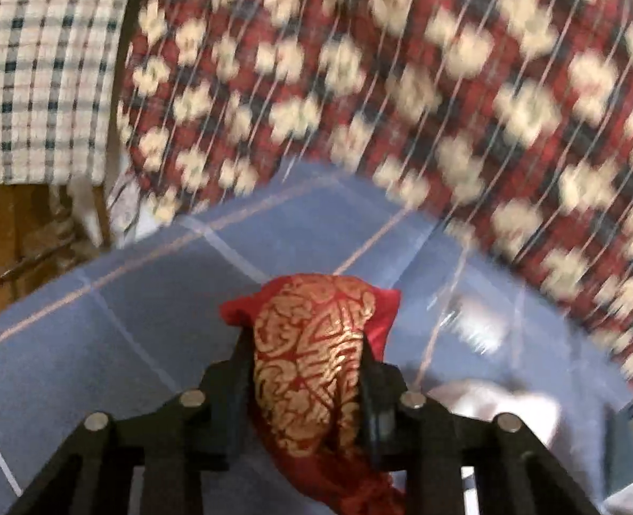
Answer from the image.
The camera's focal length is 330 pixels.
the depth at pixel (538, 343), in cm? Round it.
28 cm

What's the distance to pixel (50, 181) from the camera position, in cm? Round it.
50 cm

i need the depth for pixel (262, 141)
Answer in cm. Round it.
47 cm

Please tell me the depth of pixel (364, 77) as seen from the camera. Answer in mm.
371 mm

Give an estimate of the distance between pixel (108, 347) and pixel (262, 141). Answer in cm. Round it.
41 cm

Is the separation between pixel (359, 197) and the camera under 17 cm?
No

